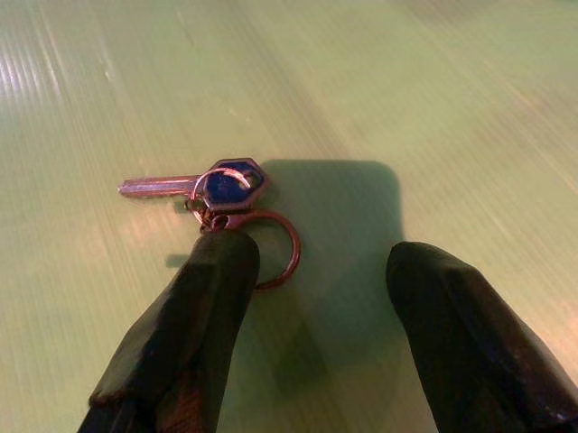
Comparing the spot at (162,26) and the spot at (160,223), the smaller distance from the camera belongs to the spot at (160,223).
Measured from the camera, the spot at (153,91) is 13.5 centimeters away.
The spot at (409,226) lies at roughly 11.2 centimeters from the camera.
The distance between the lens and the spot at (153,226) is 11.5 centimeters.
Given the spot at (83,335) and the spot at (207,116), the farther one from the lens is the spot at (207,116).
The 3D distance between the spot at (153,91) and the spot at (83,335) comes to 8.7 centimeters.
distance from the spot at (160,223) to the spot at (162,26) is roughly 8.9 centimeters
